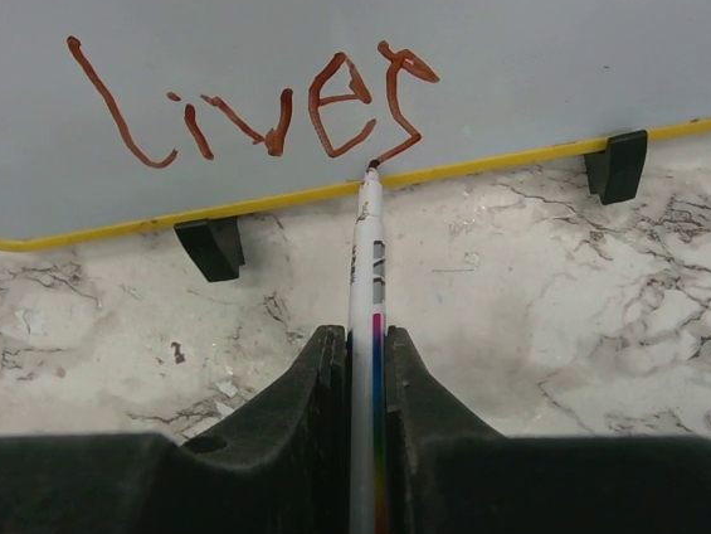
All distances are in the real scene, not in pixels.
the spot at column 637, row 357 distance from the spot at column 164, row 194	20 centimeters
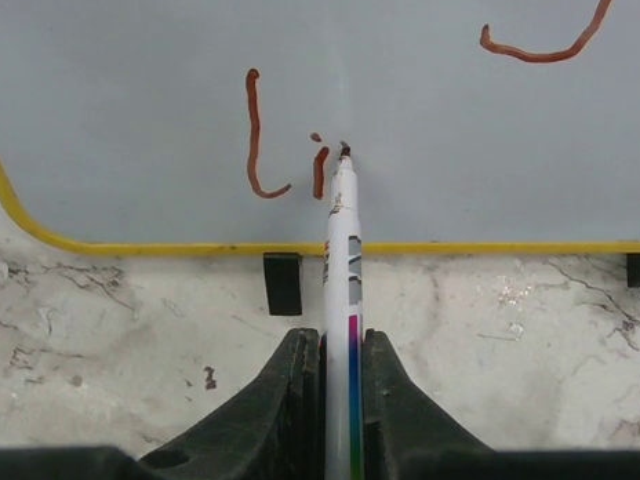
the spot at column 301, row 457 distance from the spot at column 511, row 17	13 centimeters
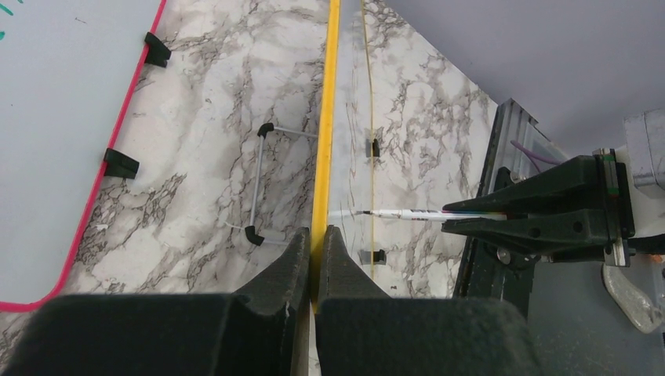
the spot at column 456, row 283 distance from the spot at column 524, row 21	52 centimeters
